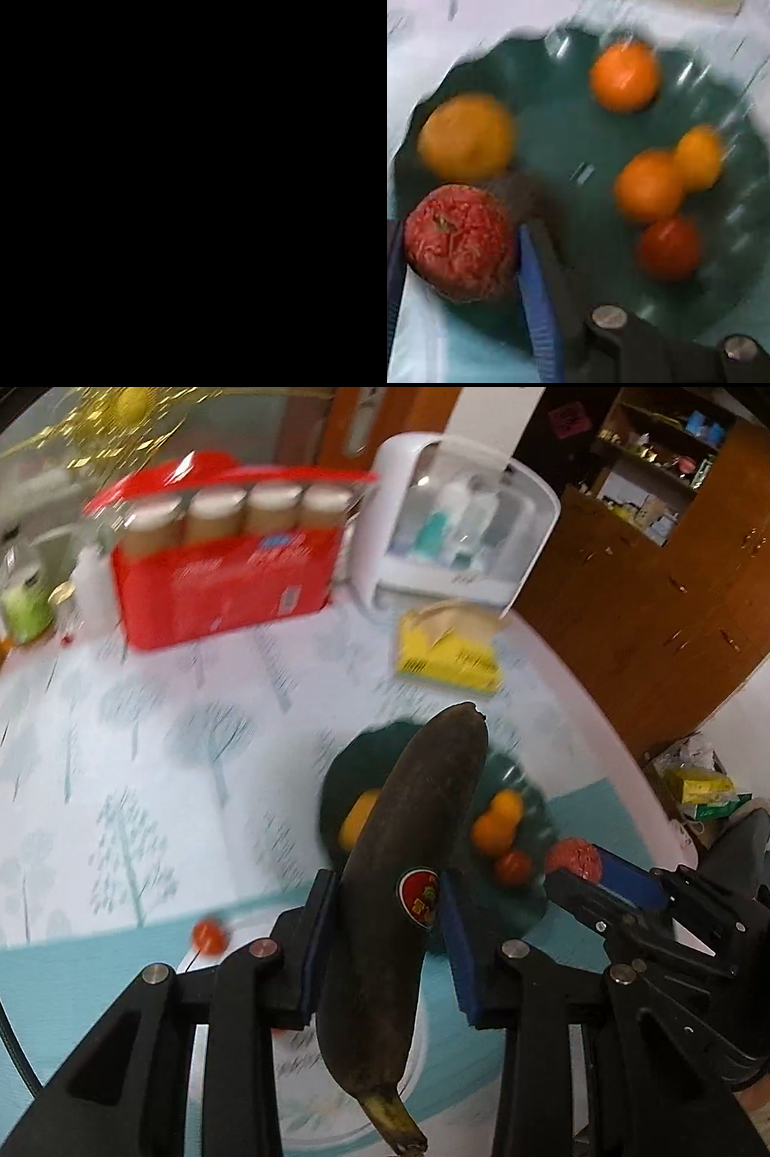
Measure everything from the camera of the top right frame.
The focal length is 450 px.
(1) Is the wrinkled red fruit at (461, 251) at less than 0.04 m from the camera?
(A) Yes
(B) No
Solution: B
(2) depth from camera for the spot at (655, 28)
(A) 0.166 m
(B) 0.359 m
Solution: B
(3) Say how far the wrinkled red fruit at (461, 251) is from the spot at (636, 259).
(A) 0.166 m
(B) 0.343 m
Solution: A
